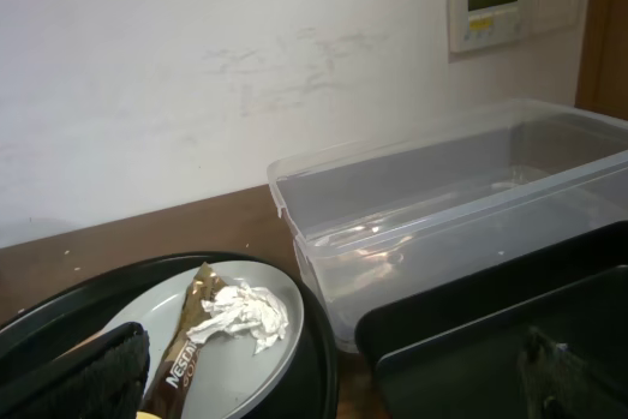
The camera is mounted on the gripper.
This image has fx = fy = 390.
end effector lateral offset to the round black tray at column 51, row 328 - left by 29 cm
the round black tray z distance from camera - 40 cm
